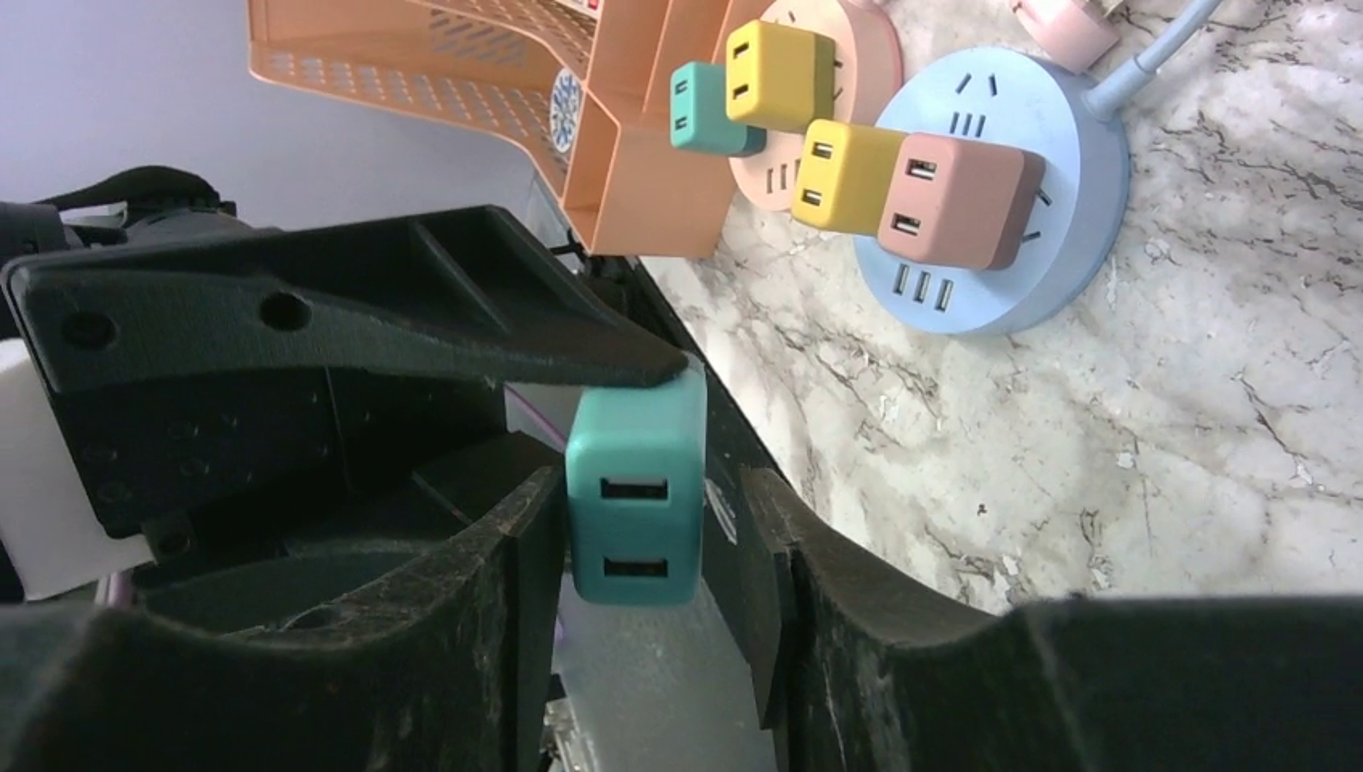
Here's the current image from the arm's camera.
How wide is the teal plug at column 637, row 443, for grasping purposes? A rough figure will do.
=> About 1 inch.
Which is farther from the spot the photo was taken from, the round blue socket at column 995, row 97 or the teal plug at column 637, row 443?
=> The round blue socket.
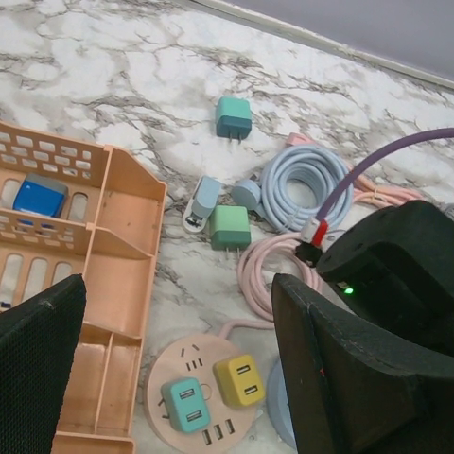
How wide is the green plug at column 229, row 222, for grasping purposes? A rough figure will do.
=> About 2 inches.
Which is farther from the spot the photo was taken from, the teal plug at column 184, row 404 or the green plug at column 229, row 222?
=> The green plug.
